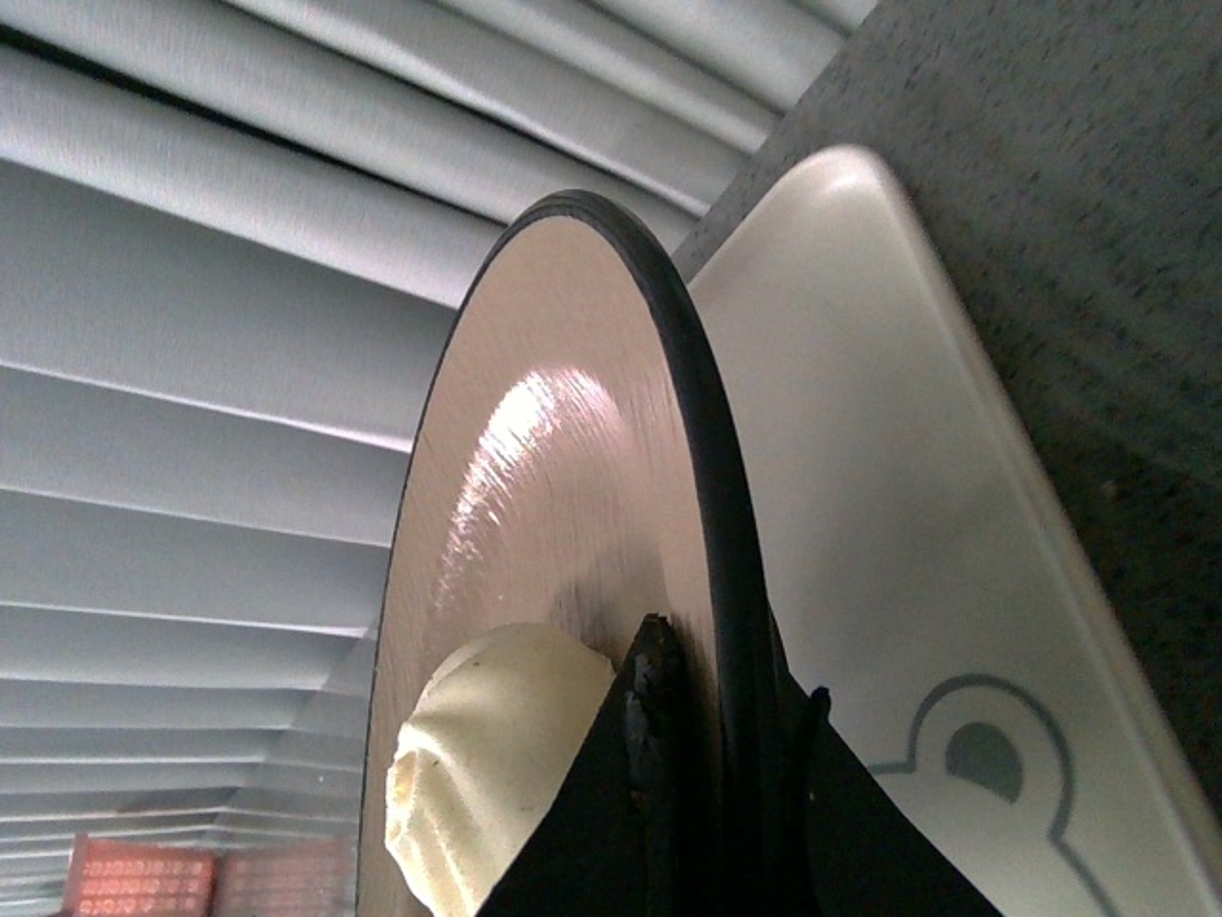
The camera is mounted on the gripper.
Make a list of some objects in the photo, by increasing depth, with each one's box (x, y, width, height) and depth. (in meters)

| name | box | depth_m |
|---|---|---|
| cream plastic object | [386, 625, 227, 292] | 0.127 |
| cream plastic object | [691, 147, 531, 770] | 0.172 |

